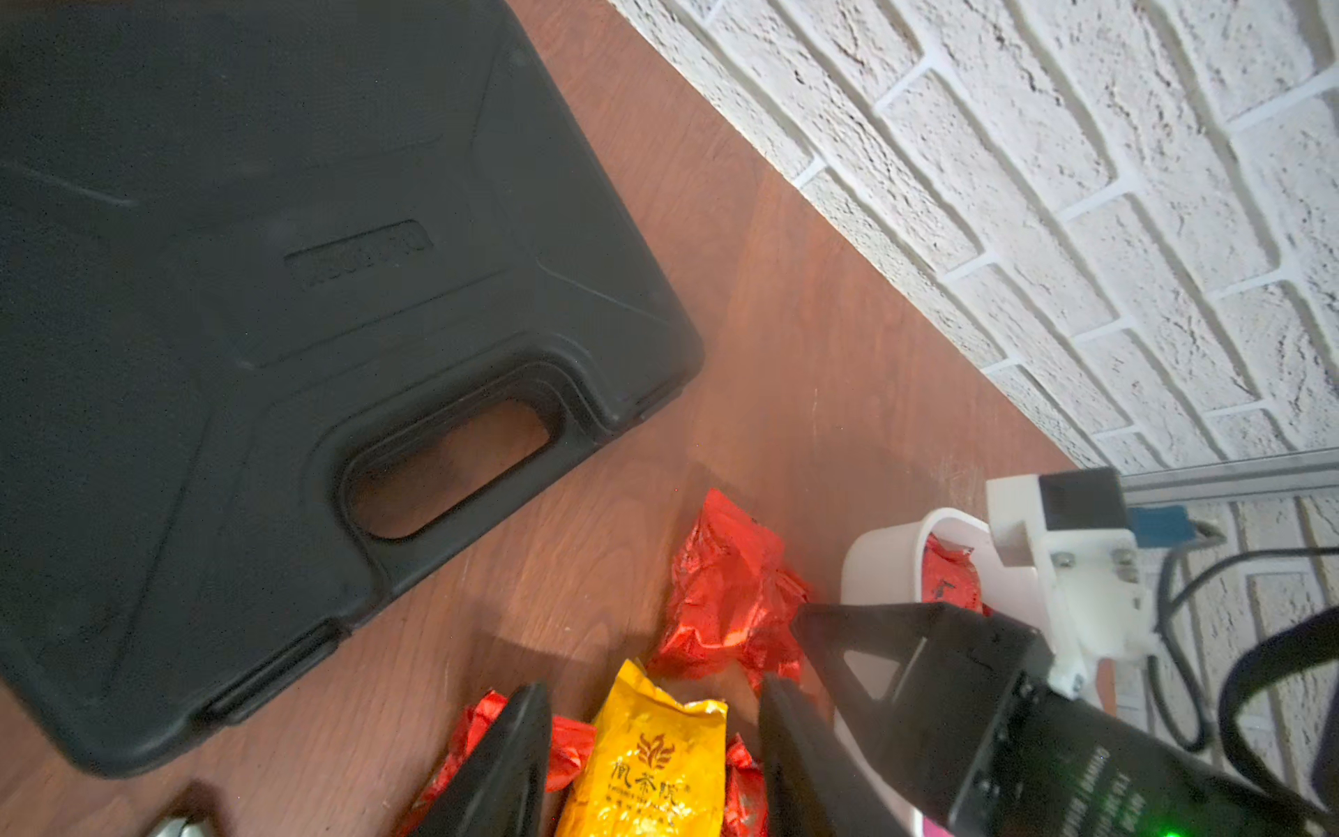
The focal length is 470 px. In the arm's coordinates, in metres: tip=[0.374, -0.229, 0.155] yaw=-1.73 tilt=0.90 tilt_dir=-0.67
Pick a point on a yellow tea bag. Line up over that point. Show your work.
Yellow tea bag: at (648, 789)
Where the gripper would land: (491, 631)
Offset right in the image ≈ 0.059 m
Offset up in the image ≈ -0.057 m
Image right, in the arm's axes = (cos(yaw), sin(yaw)) = (cos(-1.73), sin(-1.73)) = (-0.159, -0.987)
Image up, in the arm's axes = (-sin(yaw), cos(yaw)) = (0.987, -0.159)
Move = offset right × image right + offset up × image up = 0.059 × (-0.159, -0.987) + (-0.057) × (0.987, -0.159) = (-0.066, -0.049) m
Target = tip + move = (0.374, -0.229) + (-0.066, -0.049) = (0.308, -0.278) m
Distance to move = √((-0.066)² + (-0.049)²) = 0.082 m
Lined up already (within 0.02 m)? 0.082 ≥ 0.02, so no
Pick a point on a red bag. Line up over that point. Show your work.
Red bag: at (736, 597)
Where the gripper would land: (491, 631)
Offset right in the image ≈ 0.116 m
Offset up in the image ≈ 0.013 m
Image right, in the arm's axes = (cos(yaw), sin(yaw)) = (cos(-1.73), sin(-1.73)) = (-0.159, -0.987)
Image up, in the arm's axes = (-sin(yaw), cos(yaw)) = (0.987, -0.159)
Move = offset right × image right + offset up × image up = 0.116 × (-0.159, -0.987) + 0.013 × (0.987, -0.159) = (-0.006, -0.117) m
Target = tip + move = (0.374, -0.229) + (-0.006, -0.117) = (0.368, -0.346) m
Distance to move = √((-0.006)² + (-0.117)²) = 0.117 m
Lined up already (within 0.02 m)? 0.117 ≥ 0.02, so no
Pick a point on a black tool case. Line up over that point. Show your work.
Black tool case: at (323, 245)
Where the gripper would land: (491, 631)
Offset right in the image ≈ -0.080 m
Offset up in the image ≈ 0.120 m
Image right, in the arm's axes = (cos(yaw), sin(yaw)) = (cos(-1.73), sin(-1.73)) = (-0.159, -0.987)
Image up, in the arm's axes = (-sin(yaw), cos(yaw)) = (0.987, -0.159)
Move = offset right × image right + offset up × image up = -0.080 × (-0.159, -0.987) + 0.120 × (0.987, -0.159) = (0.131, 0.060) m
Target = tip + move = (0.374, -0.229) + (0.131, 0.060) = (0.505, -0.169) m
Distance to move = √(0.131² + 0.060²) = 0.144 m
Lined up already (within 0.02 m)? 0.144 ≥ 0.02, so no
